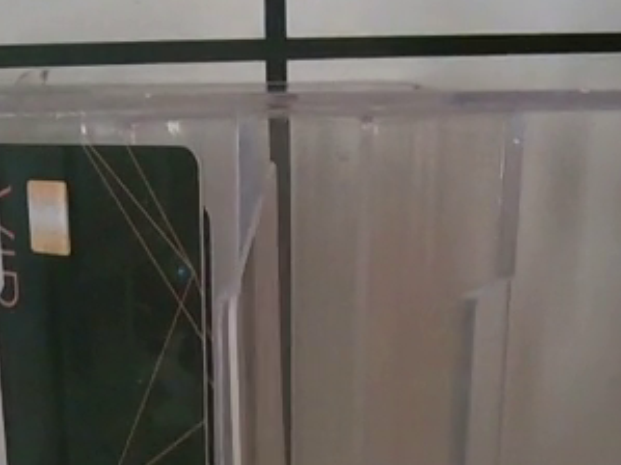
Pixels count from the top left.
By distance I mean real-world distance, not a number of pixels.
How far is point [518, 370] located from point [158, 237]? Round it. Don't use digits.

Ten centimetres

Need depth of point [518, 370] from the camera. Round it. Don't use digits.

Eighteen centimetres

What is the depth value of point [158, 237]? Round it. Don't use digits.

Eleven centimetres

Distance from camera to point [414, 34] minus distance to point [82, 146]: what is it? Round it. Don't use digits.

Five centimetres

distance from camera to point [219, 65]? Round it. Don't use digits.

Fifteen centimetres

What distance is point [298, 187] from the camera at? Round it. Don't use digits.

Sixteen centimetres

